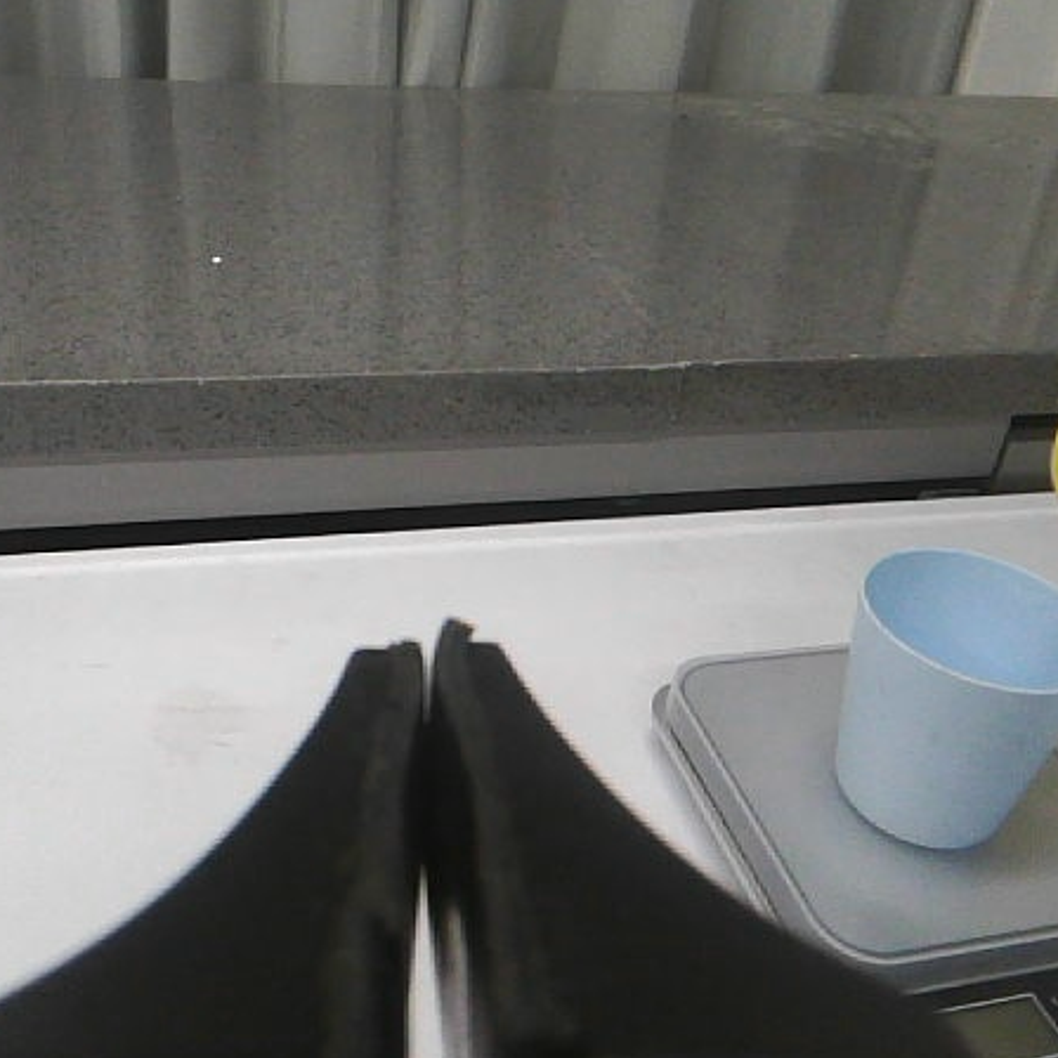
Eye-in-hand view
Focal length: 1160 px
Query: What does the cup measure lengthwise?
Result: 10.1 cm.
Query: How far from the camera would you say the scale located at [1033, 936] is?
Result: Depth: 37.2 cm.
Query: Roughly how far is the scale located at [1033, 936] from the cup located at [1002, 688] in the actual scene?
Result: Roughly 9.2 cm in a straight line.
